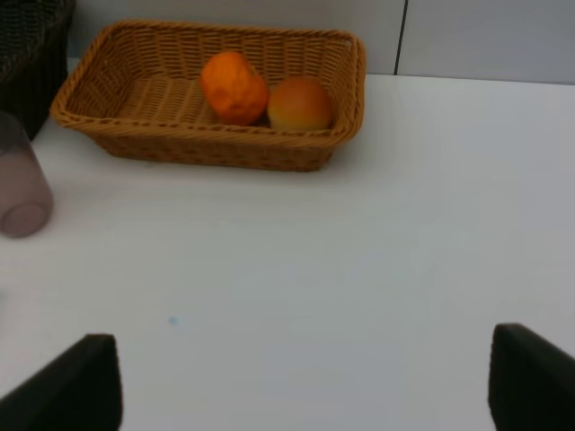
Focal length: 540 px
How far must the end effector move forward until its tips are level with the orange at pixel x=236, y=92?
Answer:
Roughly 44 cm.
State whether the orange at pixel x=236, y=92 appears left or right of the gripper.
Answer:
Left.
